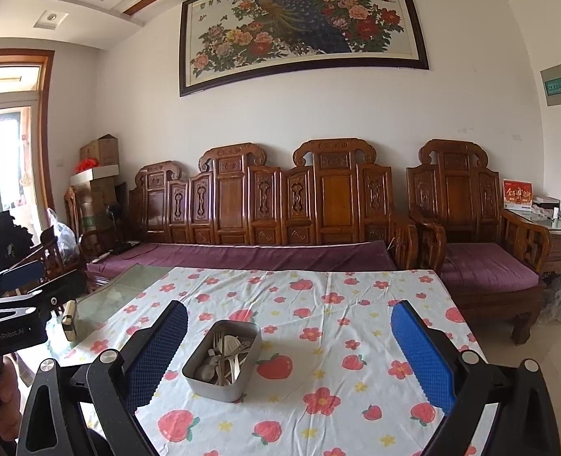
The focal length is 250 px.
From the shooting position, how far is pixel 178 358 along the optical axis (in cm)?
52.6

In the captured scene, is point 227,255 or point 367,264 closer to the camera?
point 367,264

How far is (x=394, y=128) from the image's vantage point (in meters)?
1.394

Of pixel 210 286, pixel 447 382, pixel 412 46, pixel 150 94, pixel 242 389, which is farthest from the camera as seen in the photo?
pixel 150 94

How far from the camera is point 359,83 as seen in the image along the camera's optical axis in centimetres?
137.6

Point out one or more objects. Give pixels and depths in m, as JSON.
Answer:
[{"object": "tin", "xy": [213, 388], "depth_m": 0.390}]

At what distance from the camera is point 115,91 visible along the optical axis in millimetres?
1851

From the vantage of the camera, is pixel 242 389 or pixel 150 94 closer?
pixel 242 389

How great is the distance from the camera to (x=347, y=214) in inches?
59.24

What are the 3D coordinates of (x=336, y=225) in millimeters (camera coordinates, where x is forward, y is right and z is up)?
(1524, 345, 13)

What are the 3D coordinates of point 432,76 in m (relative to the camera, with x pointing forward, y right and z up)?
(1.216, 0.988, 1.007)

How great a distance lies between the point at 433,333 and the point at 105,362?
123 millimetres

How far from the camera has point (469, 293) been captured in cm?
81.5

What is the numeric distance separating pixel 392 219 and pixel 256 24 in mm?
1664

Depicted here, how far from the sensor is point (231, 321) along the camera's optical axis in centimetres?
59.3

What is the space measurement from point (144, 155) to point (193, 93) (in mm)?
706

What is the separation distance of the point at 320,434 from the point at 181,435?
0.816 feet

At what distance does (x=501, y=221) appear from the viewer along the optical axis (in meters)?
1.158
